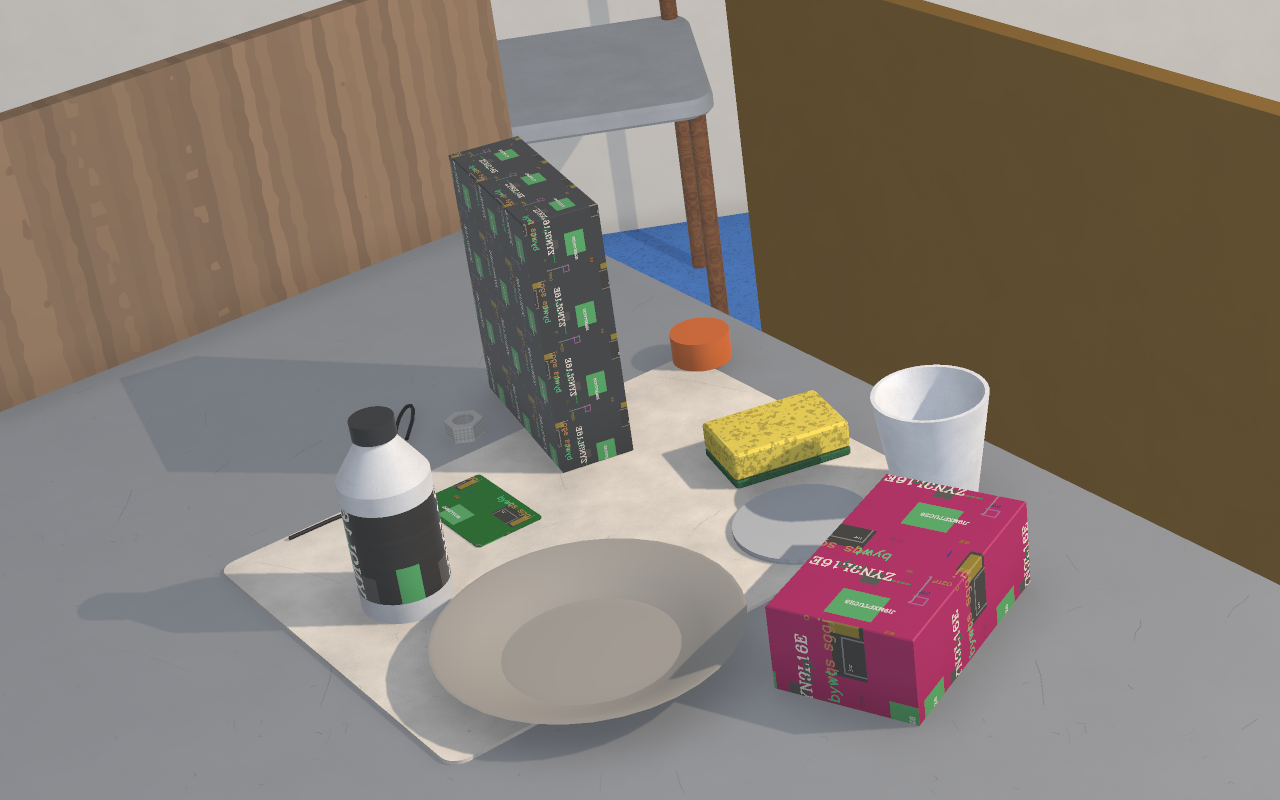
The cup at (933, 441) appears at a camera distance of 1.46 m.
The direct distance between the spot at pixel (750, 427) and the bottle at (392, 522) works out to 0.29 m.
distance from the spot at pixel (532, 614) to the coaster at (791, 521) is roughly 0.19 m
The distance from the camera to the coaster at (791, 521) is 1.51 m.
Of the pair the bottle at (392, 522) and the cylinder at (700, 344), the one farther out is the cylinder.
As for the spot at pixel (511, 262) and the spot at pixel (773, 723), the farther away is the spot at pixel (511, 262).
